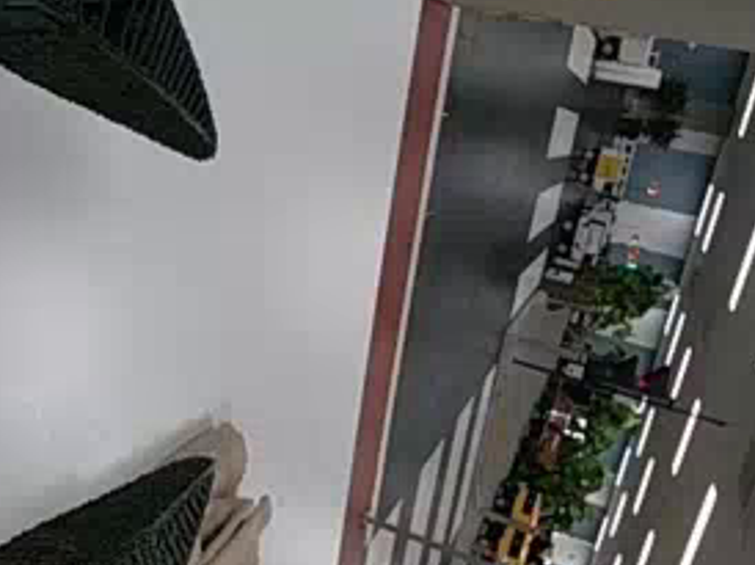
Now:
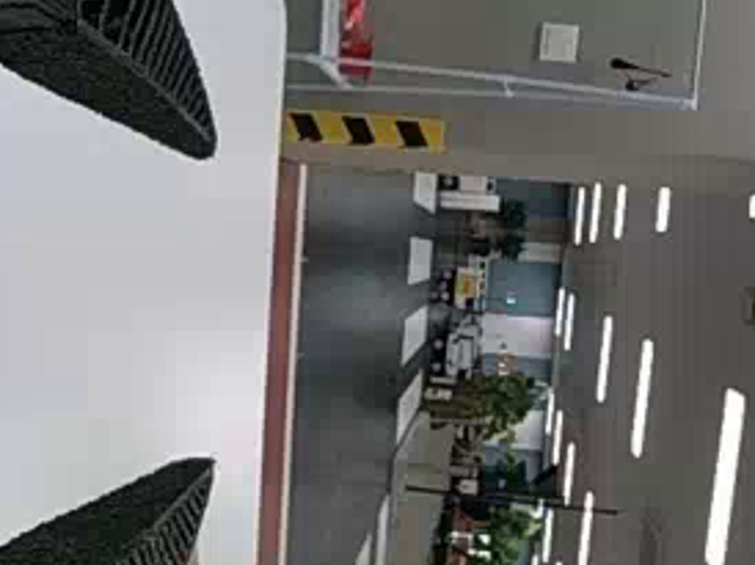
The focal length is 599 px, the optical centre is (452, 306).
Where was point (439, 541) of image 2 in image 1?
[537, 416]
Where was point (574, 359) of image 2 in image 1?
[710, 262]
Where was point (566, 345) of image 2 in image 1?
[703, 247]
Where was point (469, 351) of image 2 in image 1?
[599, 237]
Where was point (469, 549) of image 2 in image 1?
[565, 429]
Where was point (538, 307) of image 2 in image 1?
[681, 201]
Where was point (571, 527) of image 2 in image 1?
[672, 429]
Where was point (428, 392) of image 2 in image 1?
[550, 272]
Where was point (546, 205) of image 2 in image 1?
[711, 90]
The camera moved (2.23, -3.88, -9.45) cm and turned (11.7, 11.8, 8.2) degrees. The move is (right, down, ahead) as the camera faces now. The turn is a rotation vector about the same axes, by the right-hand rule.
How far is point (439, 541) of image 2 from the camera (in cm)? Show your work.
Match in image 1: (537, 416)
Lens distortion: small
Without the rotation = (537, 416) rotated by (-11.7, -11.8, -8.2) degrees = (439, 542)
Disparity in y = 542 - 541 = 1 px, too small to triangulate
Depth ~ 1154.3 cm
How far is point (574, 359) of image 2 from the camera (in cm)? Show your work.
Match in image 1: (710, 262)
Lens distortion: small
Without the rotation = (710, 262) rotated by (-11.7, -11.8, -8.2) degrees = (574, 358)
Disparity in y = 358 - 359 = -1 px, too small to triangulate
Depth ~ 1054.4 cm
